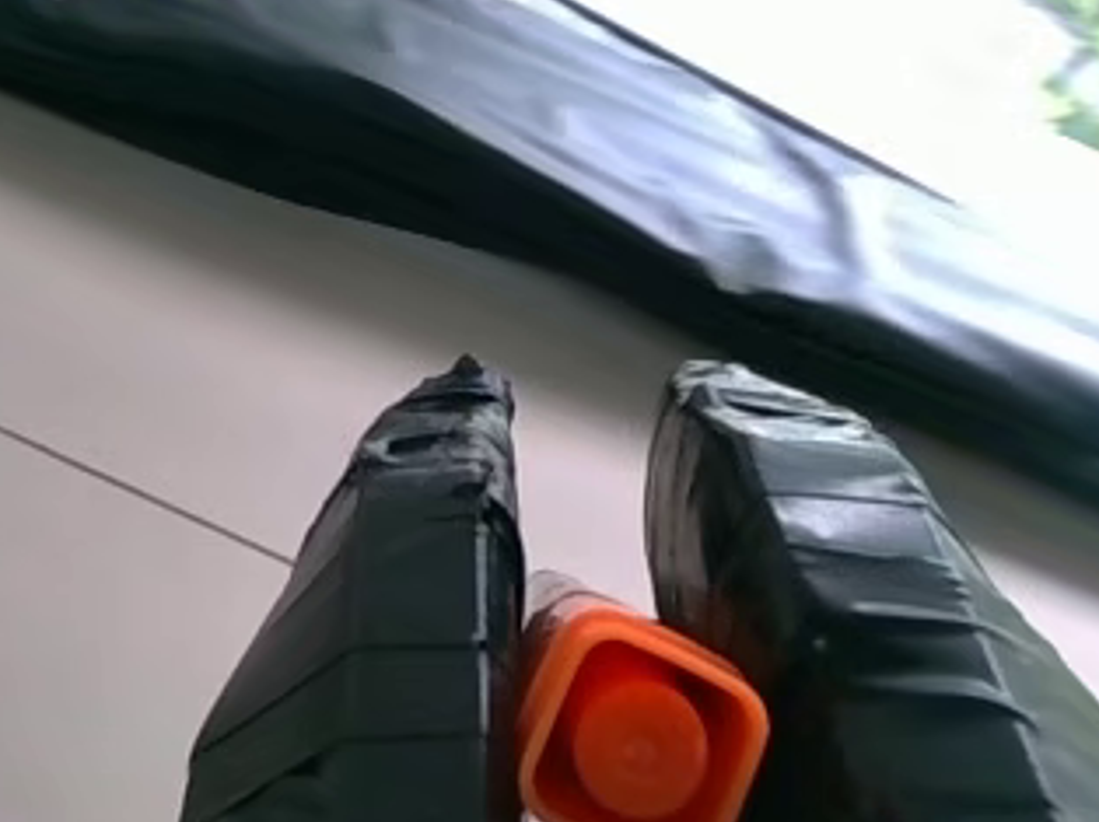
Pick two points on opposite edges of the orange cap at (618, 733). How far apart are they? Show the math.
True size ≈ 1.2 cm
Edges: (518, 687), (746, 793)
Size in pixels = √((746 - 518)² + (793 - 687)²) = 251 px
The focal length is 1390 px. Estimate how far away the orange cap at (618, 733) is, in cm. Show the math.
Depth = focal length × true size / size in pixels = 1390 × 1.2 / 251 = 6.6 cm
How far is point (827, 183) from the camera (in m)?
0.459
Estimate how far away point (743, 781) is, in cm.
6.5
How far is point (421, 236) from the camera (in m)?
0.442
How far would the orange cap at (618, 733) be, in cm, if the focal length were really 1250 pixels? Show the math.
Depth = focal length × true size / size in pixels = 1250 × 1.2 / 251 = 6.0 cm
